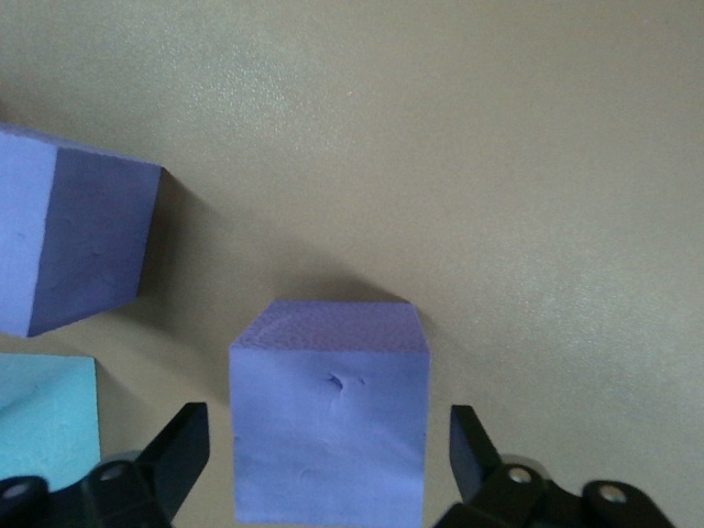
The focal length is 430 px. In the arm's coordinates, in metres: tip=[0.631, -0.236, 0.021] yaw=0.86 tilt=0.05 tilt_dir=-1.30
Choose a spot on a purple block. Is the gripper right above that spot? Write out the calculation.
Purple block: at (328, 376)
Spot straight below the gripper: (328, 429)
Offset right in the image ≈ 0.004 m
Offset up in the image ≈ 0.034 m
Image right, in the arm's axes = (cos(yaw), sin(yaw)) = (cos(0.86), sin(0.86)) = (0.652, 0.758)
Image up, in the arm's axes = (-sin(yaw), cos(yaw)) = (-0.758, 0.652)
Move = offset right · image right + offset up · image up = 0.004 · (0.652, 0.758) + 0.034 · (-0.758, 0.652) = (-0.023, 0.025) m
Goal = tip + move = (0.631, -0.236) + (-0.023, 0.025) = (0.608, -0.211) m
Distance to move = √((-0.023)² + 0.025²) = 0.034 m
Lined up (within 0.02 m)? 0.034 ≥ 0.02, so no
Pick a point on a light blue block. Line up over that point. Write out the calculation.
Light blue block: at (50, 440)
Spot straight below the gripper: (328, 429)
Offset right in the image ≈ -0.110 m
Offset up in the image ≈ -0.004 m
Image right, in the arm's axes = (cos(yaw), sin(yaw)) = (cos(0.86), sin(0.86)) = (0.652, 0.758)
Image up, in the arm's axes = (-sin(yaw), cos(yaw)) = (-0.758, 0.652)
Move = offset right · image right + offset up · image up = -0.110 · (0.652, 0.758) + (-0.004) · (-0.758, 0.652) = (-0.069, -0.086) m
Goal = tip + move = (0.631, -0.236) + (-0.069, -0.086) = (0.562, -0.322) m
Distance to move = √((-0.069)² + (-0.086)²) = 0.110 m
Lined up before moving (within 0.02 m)? 0.110 ≥ 0.02, so no
